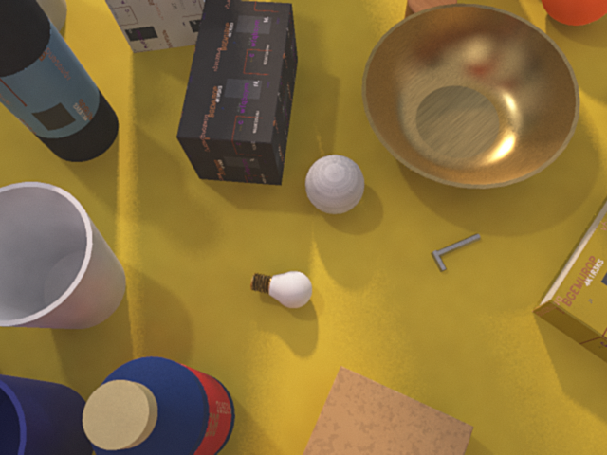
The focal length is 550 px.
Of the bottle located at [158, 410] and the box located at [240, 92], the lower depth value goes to the bottle.
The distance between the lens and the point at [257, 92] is 38.3cm.
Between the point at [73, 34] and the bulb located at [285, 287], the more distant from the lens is the point at [73, 34].
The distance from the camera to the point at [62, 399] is 35.3cm.
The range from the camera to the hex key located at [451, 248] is 40.3cm.
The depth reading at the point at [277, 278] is 38.7cm.
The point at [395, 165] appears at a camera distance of 43.4cm.
